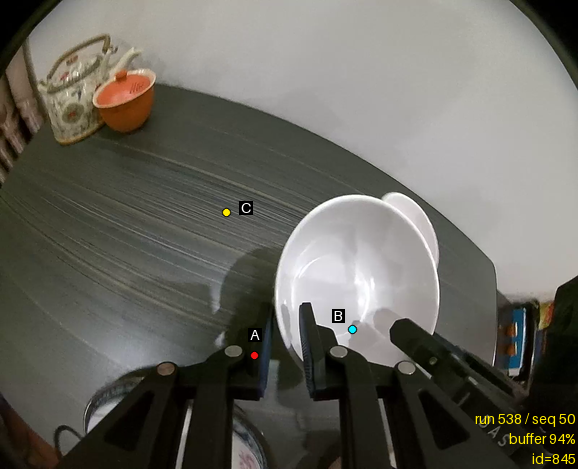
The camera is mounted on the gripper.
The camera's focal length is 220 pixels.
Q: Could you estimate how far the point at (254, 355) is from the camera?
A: Approx. 7.7 centimeters
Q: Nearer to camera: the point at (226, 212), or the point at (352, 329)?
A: The point at (352, 329)
